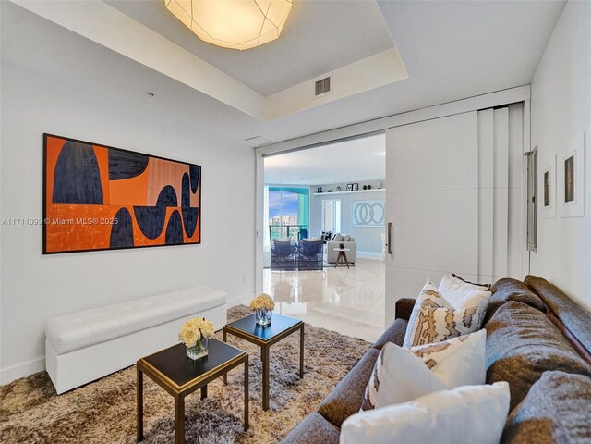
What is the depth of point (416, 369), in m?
0.815
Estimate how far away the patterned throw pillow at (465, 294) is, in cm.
156.9
